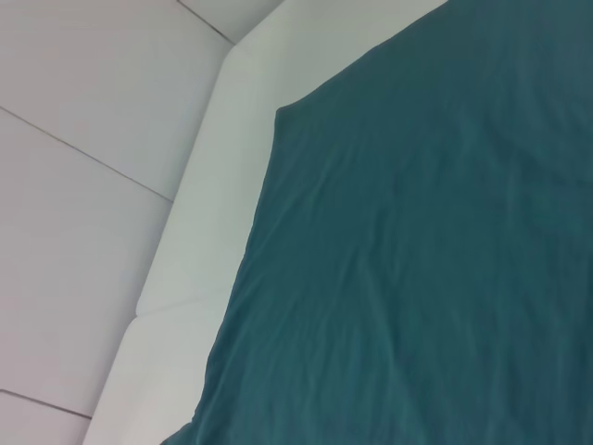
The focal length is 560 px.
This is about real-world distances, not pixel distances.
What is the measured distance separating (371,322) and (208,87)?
812 mm

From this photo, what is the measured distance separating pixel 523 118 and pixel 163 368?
519 millimetres

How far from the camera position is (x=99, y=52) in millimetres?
996

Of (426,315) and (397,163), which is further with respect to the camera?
(397,163)

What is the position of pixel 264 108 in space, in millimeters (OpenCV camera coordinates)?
(-59, -181, 878)

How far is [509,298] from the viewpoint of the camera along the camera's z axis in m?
0.363

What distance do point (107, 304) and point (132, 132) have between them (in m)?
0.314

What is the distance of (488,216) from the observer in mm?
411

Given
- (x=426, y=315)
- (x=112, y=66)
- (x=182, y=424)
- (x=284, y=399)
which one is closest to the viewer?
(x=426, y=315)

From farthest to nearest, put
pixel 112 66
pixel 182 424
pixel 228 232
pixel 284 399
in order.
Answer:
1. pixel 112 66
2. pixel 228 232
3. pixel 182 424
4. pixel 284 399

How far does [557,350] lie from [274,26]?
855mm

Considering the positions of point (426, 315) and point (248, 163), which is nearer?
point (426, 315)

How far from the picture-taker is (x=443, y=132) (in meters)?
0.500

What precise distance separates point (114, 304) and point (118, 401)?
0.173m

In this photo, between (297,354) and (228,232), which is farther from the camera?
(228,232)

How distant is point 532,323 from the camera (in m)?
0.343

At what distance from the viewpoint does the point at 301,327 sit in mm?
522

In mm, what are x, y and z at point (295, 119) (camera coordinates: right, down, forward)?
(-10, -143, 757)

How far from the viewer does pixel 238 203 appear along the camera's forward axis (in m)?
0.778

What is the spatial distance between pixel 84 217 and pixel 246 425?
534 millimetres

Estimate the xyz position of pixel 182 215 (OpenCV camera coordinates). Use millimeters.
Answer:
(-199, -15, 935)

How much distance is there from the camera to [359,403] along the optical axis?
0.422 m

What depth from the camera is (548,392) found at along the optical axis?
31.6 centimetres
